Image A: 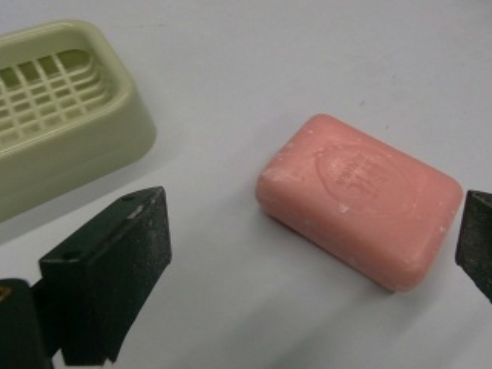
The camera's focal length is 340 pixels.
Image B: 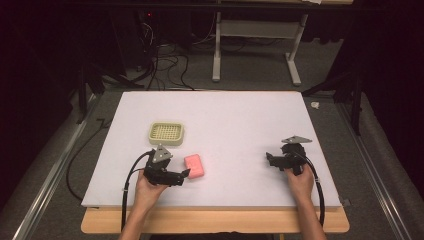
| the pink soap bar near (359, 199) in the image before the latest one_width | 2.1 inches |
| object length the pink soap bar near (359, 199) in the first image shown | 2.9 inches |
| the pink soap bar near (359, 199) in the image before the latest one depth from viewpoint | 5.2 inches |
